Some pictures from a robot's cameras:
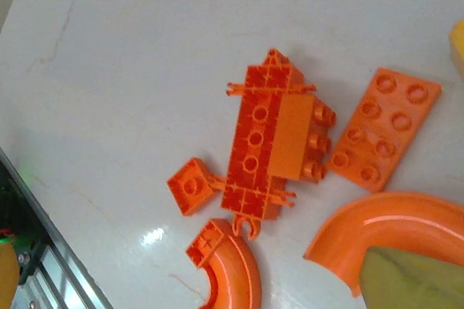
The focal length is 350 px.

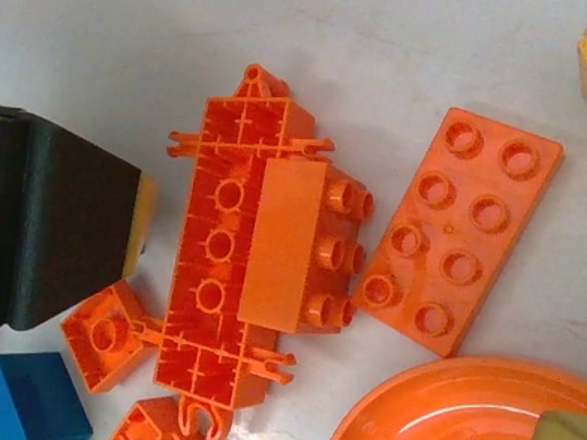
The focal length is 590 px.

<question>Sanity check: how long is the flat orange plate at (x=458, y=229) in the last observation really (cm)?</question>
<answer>6.2</answer>
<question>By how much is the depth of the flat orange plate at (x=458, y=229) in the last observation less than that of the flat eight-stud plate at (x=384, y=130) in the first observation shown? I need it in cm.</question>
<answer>2.5</answer>
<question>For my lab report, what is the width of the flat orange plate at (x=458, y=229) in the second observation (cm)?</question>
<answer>3.2</answer>
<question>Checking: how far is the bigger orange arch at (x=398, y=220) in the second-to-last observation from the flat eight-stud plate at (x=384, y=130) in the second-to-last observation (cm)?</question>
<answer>4.7</answer>
